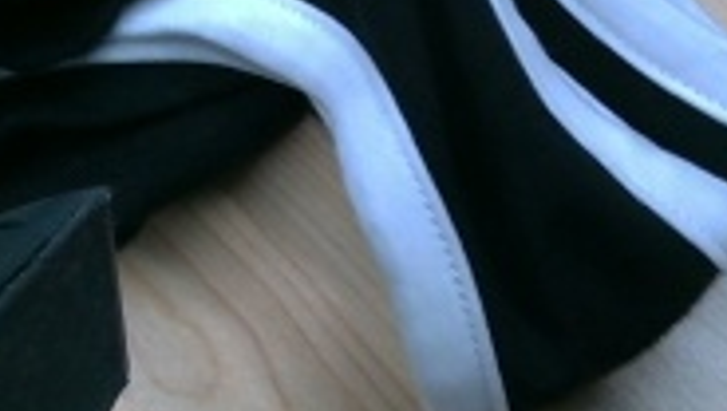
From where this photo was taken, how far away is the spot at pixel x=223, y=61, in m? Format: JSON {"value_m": 0.132}
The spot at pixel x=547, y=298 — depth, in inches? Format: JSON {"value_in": 4.2}
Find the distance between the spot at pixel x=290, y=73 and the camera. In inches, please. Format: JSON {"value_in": 4.9}
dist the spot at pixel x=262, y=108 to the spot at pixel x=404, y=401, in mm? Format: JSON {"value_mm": 51}
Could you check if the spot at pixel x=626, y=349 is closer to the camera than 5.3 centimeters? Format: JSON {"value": false}
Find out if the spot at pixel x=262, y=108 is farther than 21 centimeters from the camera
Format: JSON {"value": false}
